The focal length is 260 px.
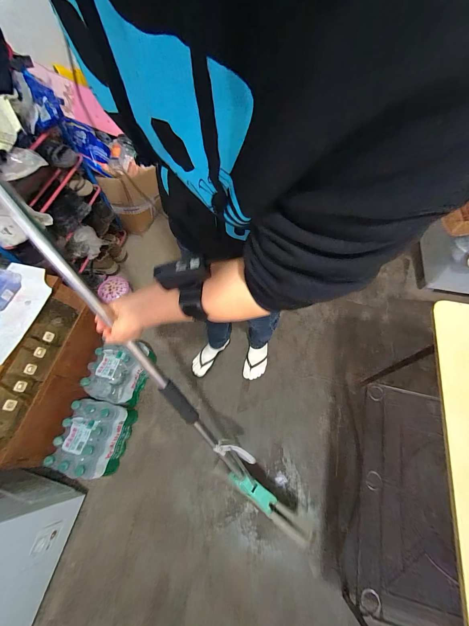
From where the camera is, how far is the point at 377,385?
101.5 cm

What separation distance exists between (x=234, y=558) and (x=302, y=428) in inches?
19.31

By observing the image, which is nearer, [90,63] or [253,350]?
[90,63]

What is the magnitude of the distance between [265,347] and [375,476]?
0.608 meters

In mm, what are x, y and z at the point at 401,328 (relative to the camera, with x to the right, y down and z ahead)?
(777, 72, 1202)

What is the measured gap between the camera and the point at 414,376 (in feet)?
3.665

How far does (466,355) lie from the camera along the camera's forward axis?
52.0 cm

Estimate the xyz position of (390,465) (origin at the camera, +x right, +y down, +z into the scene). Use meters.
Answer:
(0.544, 0.532, 0.897)

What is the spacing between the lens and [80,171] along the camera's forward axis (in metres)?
1.190

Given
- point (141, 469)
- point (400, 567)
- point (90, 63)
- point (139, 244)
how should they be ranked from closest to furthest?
1. point (90, 63)
2. point (400, 567)
3. point (141, 469)
4. point (139, 244)

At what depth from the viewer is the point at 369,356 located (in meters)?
1.163

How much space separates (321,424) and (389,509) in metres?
0.322

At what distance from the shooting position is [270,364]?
3.867 ft

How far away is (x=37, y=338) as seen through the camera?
0.801 metres

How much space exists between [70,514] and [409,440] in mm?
1210

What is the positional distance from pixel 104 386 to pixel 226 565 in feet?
2.485

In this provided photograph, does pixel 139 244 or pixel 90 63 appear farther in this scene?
pixel 139 244

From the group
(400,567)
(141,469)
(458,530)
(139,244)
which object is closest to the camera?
(458,530)

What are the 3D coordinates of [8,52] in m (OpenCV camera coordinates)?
(-0.730, -0.839, 0.833)

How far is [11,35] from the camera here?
0.942 metres

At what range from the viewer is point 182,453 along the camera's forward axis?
103.0 centimetres

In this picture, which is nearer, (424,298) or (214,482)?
(214,482)

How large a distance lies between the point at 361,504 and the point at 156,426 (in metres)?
0.803
